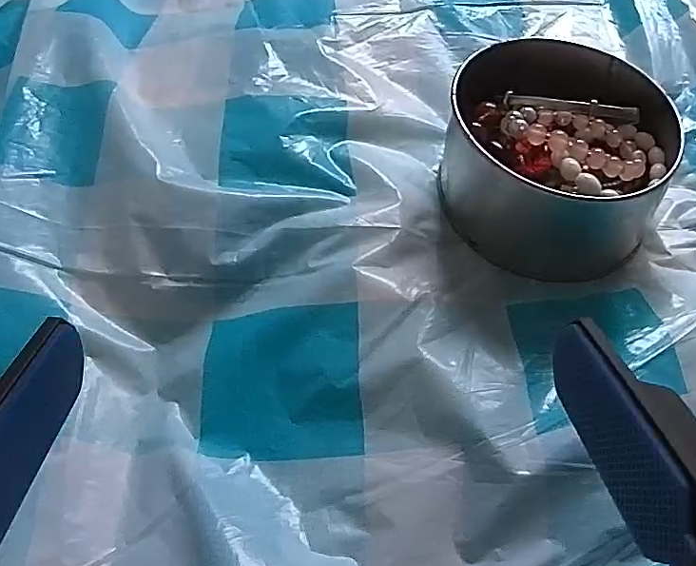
- The blue checked plastic sheet at (281,379) is how far from the camera?
- Approximately 20.5 centimeters.
- What distance separates the round tin at (557,207) from the camera?
- Approximately 19.5 centimeters.
- Camera-to-surface at (446,102) range?
- Approximately 27.5 centimeters.
- how far the surface at (196,514) from the round tin at (557,207)
- Approximately 15.8 centimeters.
- Could you figure out which of the surface at (196,514) and the surface at (127,107) is farther away?
- The surface at (127,107).
- Which is nearest the camera out of the surface at (166,496) and the surface at (478,294)?
- The surface at (166,496).
- Of the surface at (679,42) and the surface at (19,229), which is a longer way from the camera?
- The surface at (679,42).
